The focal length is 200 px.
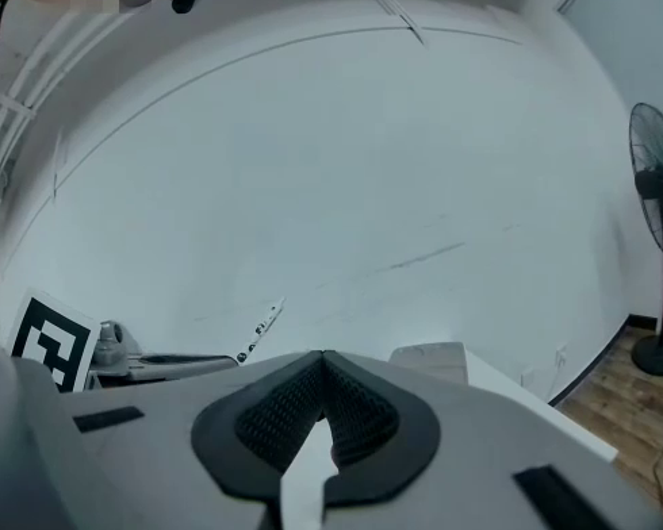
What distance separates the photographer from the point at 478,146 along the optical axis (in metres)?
0.643

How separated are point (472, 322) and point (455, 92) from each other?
952 millimetres

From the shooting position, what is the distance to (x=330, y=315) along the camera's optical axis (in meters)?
0.672

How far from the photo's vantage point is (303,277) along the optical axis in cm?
67.0

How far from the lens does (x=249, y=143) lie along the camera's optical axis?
65.5cm

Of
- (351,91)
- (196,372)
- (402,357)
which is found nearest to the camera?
(196,372)

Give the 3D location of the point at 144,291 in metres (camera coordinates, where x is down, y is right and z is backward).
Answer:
(0.126, -0.797, -0.681)

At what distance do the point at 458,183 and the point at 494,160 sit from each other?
23.3 centimetres

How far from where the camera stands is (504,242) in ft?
2.157

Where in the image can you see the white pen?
(256, 337)

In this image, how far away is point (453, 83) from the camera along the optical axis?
24.79 inches

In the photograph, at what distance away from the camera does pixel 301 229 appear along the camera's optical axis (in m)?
0.665

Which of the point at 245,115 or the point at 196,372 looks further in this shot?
the point at 245,115

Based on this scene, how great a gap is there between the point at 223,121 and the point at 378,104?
0.621 m

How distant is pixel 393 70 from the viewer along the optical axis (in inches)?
24.94

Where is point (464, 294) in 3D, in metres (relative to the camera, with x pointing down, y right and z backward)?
(0.109, 0.480, -0.666)

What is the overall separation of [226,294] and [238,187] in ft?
1.275

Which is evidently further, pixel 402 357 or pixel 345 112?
pixel 345 112
